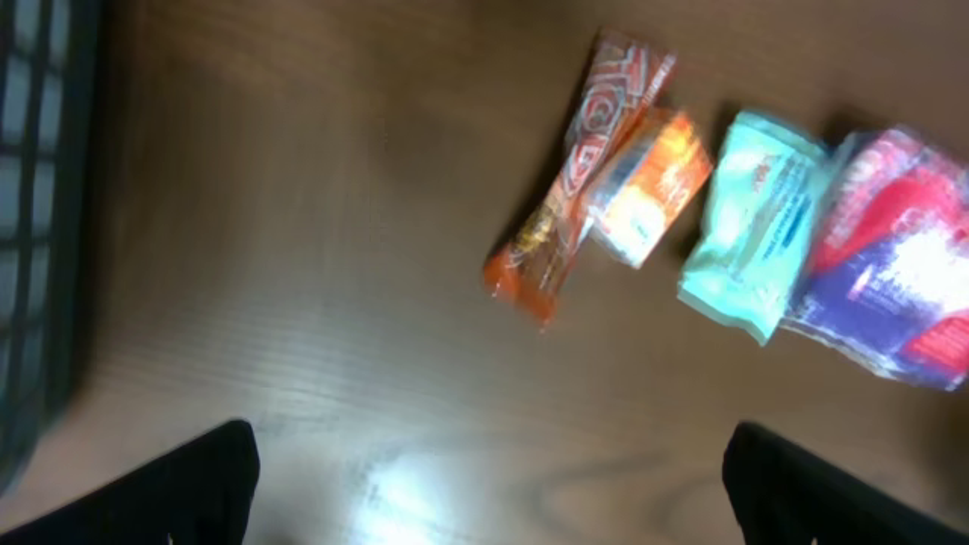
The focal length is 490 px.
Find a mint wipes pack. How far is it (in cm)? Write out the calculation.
Position in the image: (775, 168)
Edge pixels: (706, 208), (809, 247)
Apparent size = √((809 − 706)² + (247 − 208)²) = 110 px
Real size ≈ 6.4 cm
Distance = focal length × real size ÷ apparent size = 490 × 6.4 ÷ 110 = 28.5 cm
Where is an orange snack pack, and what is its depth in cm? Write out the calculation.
Position in the image: (526, 270)
Edge pixels: (513, 302), (639, 43)
Apparent size = √((639 − 513)² + (302 − 43)²) = 288 px
Real size ≈ 16.5 cm
Distance = focal length × real size ÷ apparent size = 490 × 16.5 ÷ 288 = 28.1 cm
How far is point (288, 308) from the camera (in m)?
0.28
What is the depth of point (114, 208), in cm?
25.7
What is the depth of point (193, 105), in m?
0.26
